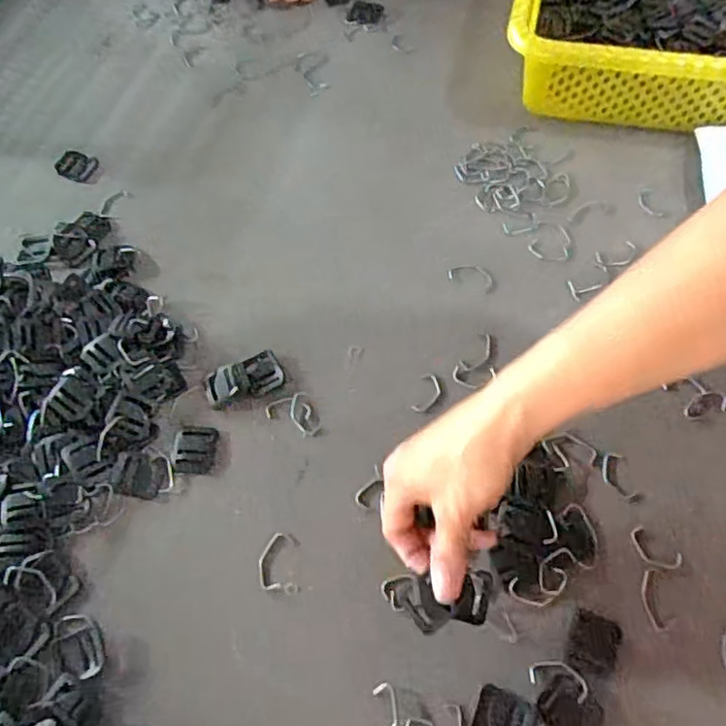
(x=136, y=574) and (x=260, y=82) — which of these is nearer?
(x=136, y=574)

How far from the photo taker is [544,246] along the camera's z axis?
1.757 ft

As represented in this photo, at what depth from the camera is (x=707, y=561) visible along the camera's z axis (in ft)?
1.35

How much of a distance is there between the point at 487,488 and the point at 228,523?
0.648ft

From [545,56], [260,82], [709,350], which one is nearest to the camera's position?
[709,350]

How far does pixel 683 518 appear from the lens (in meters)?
0.43

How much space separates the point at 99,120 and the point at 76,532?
0.41 meters

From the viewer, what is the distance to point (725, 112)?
55.6 centimetres

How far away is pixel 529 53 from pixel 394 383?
30.5 cm

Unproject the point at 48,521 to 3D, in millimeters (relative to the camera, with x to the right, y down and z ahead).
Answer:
(-218, 110, 440)

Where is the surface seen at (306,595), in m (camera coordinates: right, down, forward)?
(-0.037, 0.152, 0.416)

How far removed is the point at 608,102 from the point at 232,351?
402 millimetres

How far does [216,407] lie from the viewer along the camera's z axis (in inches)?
18.93

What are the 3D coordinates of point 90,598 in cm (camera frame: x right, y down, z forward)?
(-18.0, 15.6, 42.2)

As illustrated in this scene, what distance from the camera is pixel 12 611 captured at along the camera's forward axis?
0.42 m

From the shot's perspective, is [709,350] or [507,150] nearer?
[709,350]

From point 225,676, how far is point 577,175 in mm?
494

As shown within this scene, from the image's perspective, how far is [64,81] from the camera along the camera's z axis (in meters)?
0.67

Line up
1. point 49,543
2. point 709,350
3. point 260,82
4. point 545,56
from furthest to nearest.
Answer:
point 260,82, point 545,56, point 49,543, point 709,350

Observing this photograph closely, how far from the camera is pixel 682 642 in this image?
0.39 metres

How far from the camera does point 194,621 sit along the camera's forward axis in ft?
1.36

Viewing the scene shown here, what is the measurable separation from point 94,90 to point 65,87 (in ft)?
0.11
